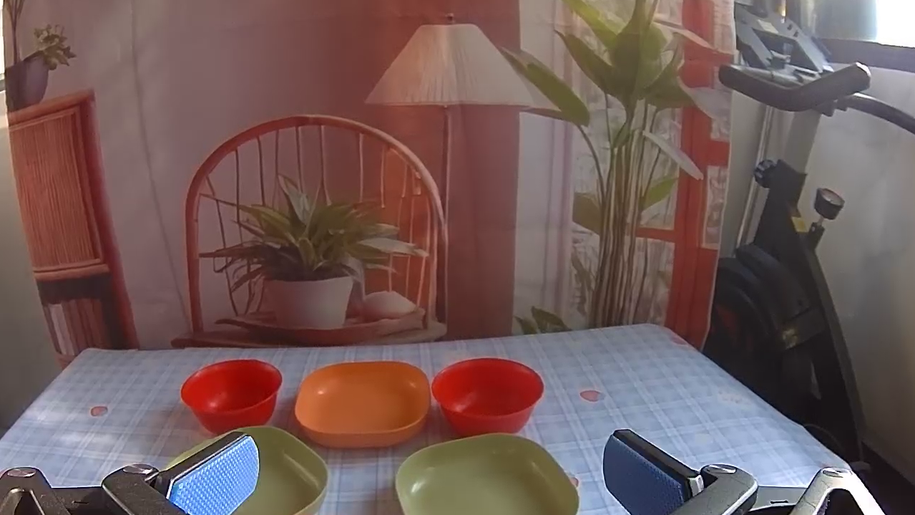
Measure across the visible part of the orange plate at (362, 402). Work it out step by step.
Real size ≈ 15.0 cm
Edges: (294, 407), (431, 402)
Size in the image = √((431 - 294)² + (407 - 402)²) = 137 px
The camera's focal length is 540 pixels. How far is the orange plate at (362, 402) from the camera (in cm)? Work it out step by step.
Distance = focal length · real size / size in the image = 540 · 15.0 / 137 = 59.1 cm
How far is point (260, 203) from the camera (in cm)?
77.1
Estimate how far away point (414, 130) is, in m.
0.750
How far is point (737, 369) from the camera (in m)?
0.943
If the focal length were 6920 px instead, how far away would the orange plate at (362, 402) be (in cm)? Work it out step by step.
Distance = focal length · real size / size in the image = 6920 · 15.0 / 137 = 757.7 cm
